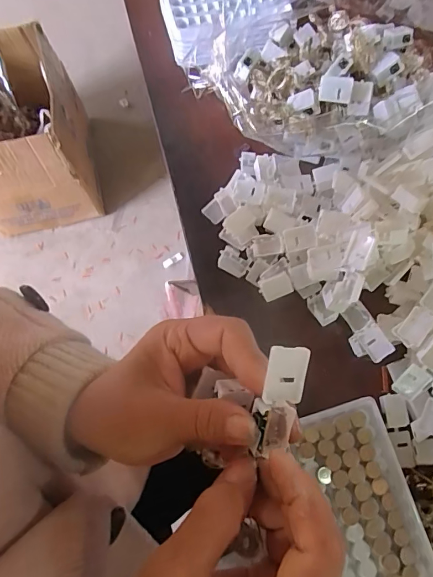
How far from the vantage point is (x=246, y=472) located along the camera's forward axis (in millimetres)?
189

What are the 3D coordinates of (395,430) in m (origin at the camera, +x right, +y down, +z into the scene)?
(0.144, 0.112, 0.306)

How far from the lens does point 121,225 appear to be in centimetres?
122.9

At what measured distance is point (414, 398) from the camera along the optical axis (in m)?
0.300

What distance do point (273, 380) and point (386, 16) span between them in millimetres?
405

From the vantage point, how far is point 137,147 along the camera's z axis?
137.6 centimetres

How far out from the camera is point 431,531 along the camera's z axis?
276 mm

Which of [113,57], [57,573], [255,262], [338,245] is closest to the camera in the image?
[57,573]

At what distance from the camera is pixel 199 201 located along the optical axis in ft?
1.301

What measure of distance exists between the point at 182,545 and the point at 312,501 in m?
0.056

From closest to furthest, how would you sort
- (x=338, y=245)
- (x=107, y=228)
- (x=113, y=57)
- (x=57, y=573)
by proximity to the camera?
(x=57, y=573) < (x=338, y=245) < (x=107, y=228) < (x=113, y=57)

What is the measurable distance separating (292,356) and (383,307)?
0.577 ft

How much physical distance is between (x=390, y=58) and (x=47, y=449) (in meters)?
0.401

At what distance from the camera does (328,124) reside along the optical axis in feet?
1.197

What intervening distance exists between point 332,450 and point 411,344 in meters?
0.100

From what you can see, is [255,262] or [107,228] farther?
[107,228]

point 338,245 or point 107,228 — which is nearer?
point 338,245

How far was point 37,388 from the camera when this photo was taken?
0.263 meters

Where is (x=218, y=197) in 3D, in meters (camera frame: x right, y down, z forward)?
(0.008, -0.083, 0.388)

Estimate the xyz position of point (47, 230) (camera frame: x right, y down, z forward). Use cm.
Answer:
(-44.5, -15.6, 123.1)

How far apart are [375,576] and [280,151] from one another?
14.02 inches

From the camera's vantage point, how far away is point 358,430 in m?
0.295

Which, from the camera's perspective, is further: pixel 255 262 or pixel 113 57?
pixel 113 57
